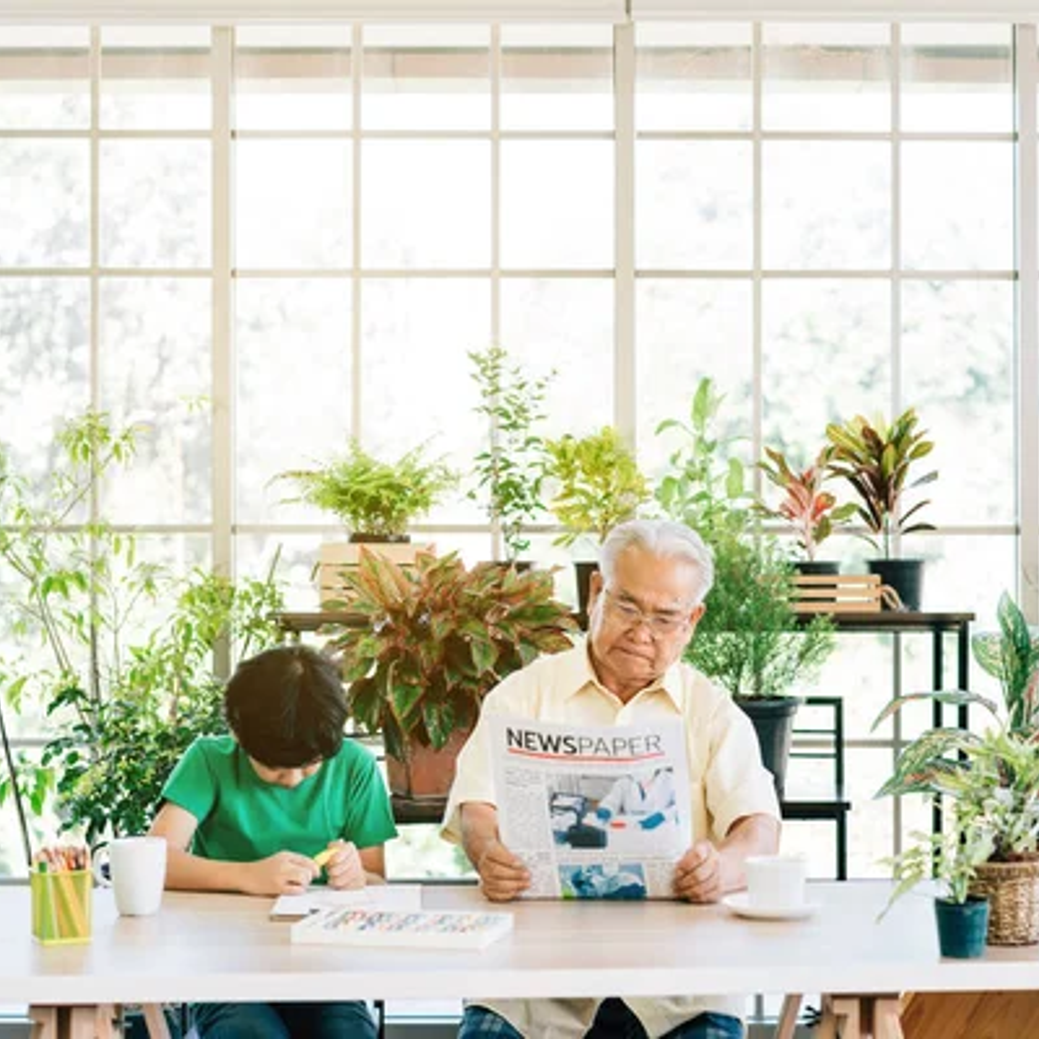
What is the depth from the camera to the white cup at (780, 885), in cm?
303.5
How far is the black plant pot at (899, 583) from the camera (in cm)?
478.1
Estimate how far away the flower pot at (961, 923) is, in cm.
278.1
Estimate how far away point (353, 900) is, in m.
3.12
